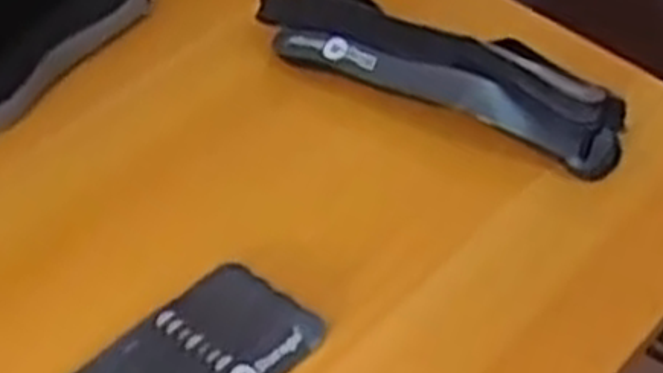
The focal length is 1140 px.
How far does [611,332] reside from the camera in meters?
0.517

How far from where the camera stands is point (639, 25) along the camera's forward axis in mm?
1346

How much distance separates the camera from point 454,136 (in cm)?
59.2

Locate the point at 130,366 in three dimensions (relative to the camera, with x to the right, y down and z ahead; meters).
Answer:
(-0.086, 0.077, 0.509)

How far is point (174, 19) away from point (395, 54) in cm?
13.5

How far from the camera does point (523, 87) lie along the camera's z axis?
1.838 feet

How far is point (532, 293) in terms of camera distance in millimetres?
536

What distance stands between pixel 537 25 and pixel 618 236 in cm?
15.6

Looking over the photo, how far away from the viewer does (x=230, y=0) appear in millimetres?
650

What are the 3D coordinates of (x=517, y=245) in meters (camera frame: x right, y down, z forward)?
(0.091, 0.029, 0.554)

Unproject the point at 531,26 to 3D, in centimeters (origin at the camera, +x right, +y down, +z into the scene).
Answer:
(11.6, -9.3, 65.3)

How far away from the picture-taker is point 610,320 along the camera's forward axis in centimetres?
52.3

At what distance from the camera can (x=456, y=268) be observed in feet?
1.790

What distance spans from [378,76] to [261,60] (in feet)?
0.245

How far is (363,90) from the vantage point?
608 millimetres
